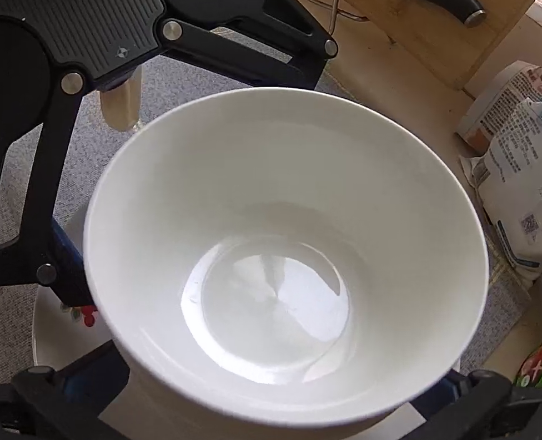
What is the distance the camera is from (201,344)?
4.72 inches

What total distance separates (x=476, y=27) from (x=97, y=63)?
247 millimetres

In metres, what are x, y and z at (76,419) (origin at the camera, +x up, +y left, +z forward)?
(-0.037, 0.037, 0.065)

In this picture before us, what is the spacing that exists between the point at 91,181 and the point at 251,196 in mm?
140

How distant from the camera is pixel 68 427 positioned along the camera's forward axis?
0.062 meters

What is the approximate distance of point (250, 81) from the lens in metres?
0.156

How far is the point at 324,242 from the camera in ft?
0.457

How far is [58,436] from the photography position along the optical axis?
0.198ft

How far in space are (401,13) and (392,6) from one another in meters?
0.010

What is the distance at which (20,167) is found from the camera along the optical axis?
0.764ft

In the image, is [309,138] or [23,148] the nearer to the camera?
[309,138]

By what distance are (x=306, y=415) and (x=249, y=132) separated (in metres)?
0.092

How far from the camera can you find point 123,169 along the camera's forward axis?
10.8cm

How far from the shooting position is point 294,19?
0.519 ft

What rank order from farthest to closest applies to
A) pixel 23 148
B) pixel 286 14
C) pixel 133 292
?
pixel 23 148, pixel 286 14, pixel 133 292

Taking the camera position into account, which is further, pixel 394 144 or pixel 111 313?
pixel 394 144

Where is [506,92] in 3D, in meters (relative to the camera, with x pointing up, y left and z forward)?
(0.101, -0.180, 0.271)

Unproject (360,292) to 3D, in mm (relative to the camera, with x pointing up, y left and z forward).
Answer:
(-23, -29, 130)

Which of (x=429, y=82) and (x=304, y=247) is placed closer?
(x=304, y=247)

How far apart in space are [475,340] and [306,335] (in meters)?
0.151

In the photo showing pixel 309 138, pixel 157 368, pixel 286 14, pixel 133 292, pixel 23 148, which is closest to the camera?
pixel 157 368

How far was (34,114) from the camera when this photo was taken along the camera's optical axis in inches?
4.42

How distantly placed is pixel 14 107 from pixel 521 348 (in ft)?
0.963
